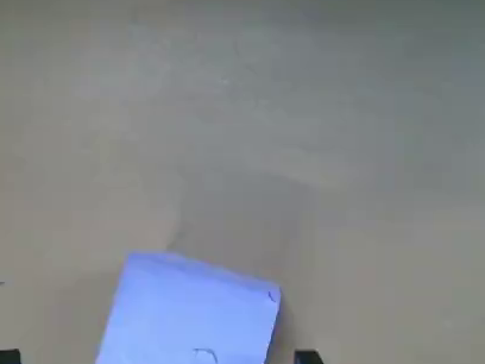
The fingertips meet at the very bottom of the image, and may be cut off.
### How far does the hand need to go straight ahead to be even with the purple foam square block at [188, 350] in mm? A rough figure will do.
16

